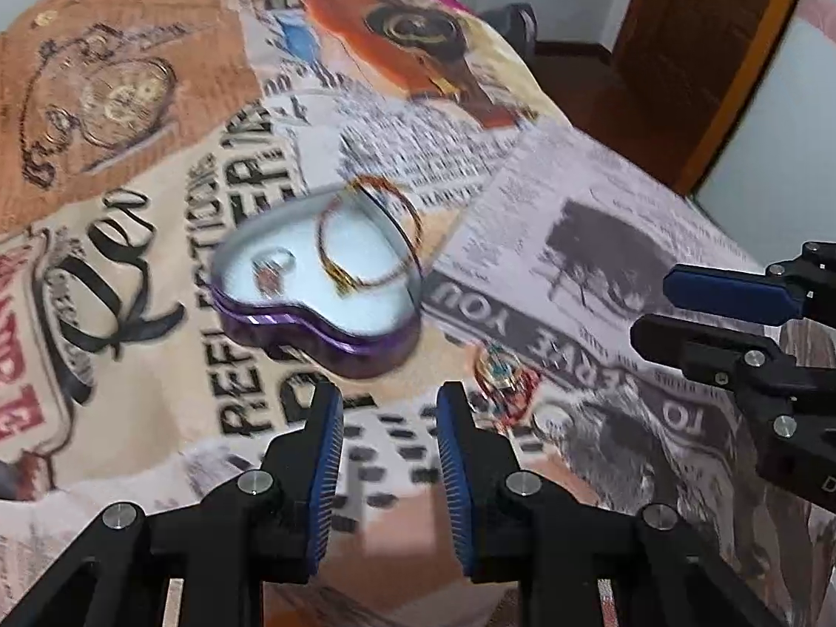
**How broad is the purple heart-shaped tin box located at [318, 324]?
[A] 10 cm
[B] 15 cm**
A

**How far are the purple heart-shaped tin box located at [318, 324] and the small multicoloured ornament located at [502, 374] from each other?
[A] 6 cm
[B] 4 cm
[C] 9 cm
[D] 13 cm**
C

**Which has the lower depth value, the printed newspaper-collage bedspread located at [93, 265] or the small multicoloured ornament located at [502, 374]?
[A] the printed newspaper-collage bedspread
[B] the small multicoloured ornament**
B

